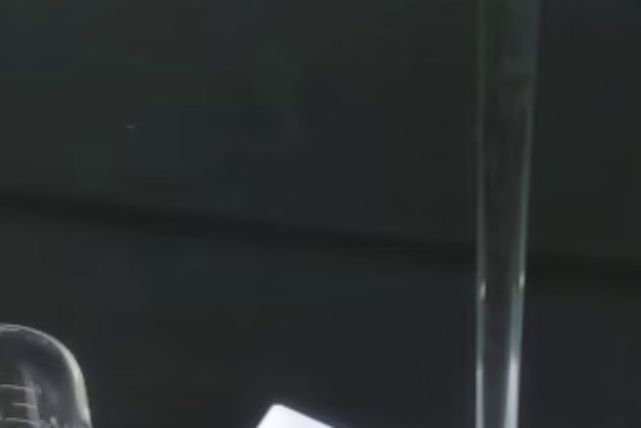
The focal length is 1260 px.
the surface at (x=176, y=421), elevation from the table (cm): 0.0
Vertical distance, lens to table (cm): 40.8
